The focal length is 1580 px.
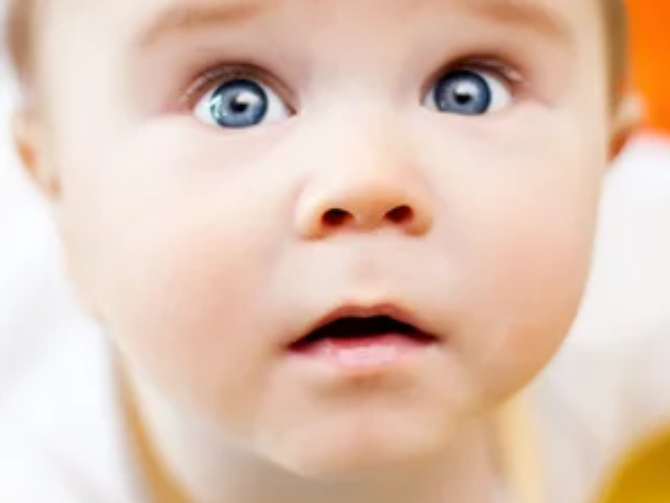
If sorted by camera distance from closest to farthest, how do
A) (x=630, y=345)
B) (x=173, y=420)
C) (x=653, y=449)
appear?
(x=173, y=420) → (x=630, y=345) → (x=653, y=449)

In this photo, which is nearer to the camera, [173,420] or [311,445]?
[311,445]

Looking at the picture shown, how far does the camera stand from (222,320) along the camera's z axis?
41 cm

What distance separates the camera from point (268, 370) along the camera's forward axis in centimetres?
42

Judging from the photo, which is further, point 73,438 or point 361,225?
point 73,438

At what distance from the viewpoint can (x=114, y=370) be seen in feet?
1.92

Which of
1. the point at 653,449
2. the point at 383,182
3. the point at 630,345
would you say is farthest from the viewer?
the point at 653,449

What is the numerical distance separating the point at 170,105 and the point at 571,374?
0.27 m

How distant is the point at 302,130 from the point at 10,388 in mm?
420

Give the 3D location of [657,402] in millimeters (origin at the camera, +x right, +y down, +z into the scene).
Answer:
(140, 65, 679)

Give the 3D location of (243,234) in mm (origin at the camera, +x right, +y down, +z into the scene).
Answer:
(-23, -4, 405)

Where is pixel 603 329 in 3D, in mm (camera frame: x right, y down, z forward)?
(111, 32, 648)

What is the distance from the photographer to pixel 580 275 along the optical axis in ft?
1.43

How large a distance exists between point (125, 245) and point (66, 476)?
0.56ft

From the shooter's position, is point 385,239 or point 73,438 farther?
point 73,438

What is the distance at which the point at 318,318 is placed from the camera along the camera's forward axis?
40 cm

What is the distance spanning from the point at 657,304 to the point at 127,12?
12.4 inches

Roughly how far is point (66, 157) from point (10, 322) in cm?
34

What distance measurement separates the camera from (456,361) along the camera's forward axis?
42cm

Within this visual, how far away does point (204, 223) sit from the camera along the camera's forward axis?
41 cm

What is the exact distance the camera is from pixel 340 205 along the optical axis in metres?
0.39

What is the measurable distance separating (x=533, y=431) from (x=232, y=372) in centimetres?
24

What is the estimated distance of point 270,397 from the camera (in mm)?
421
